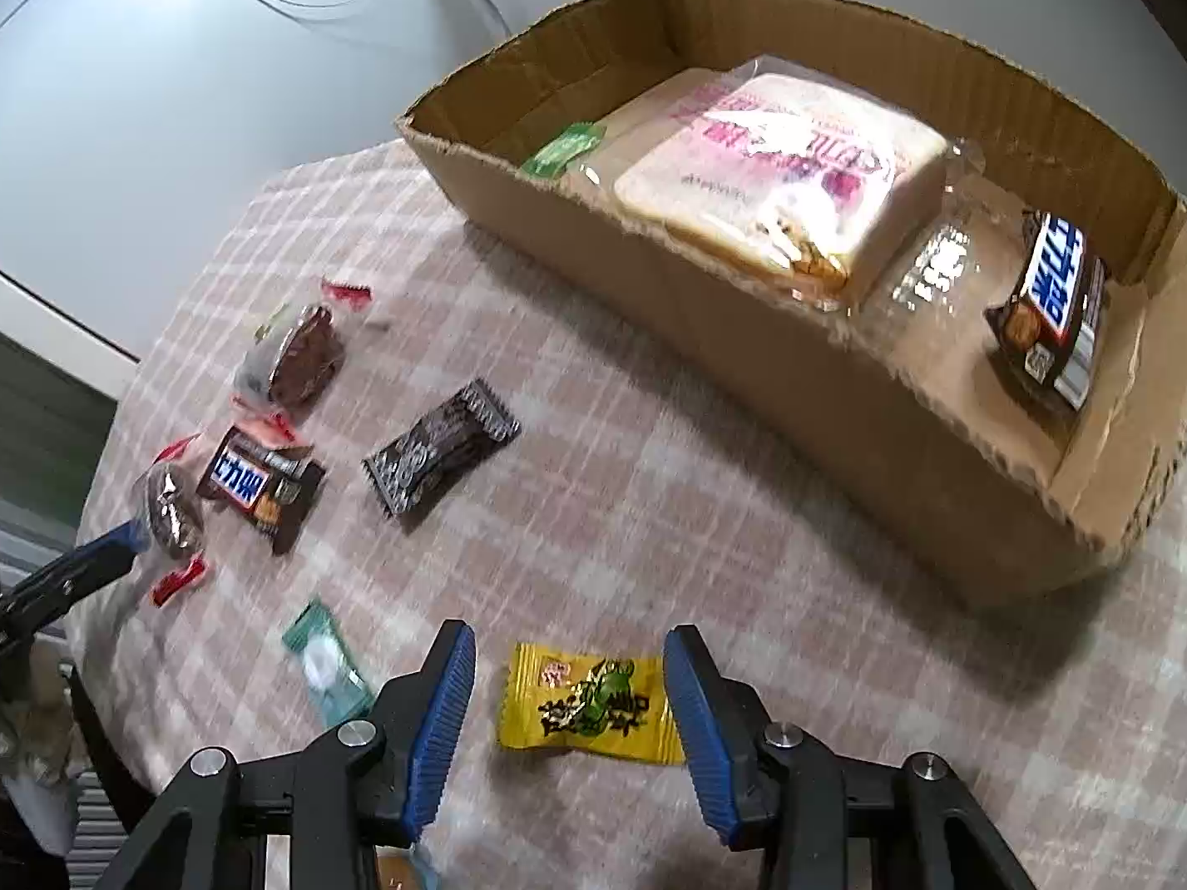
Prompt: Compared with the yellow packet at (563, 699), does the small dark packet at (471, 424) have more room between it and the photo's top edge?
Response: No.

Prompt: Does the part of the brown cardboard box at (988, 533) lie within pixel columns 0 to width / 2?
Response: No.

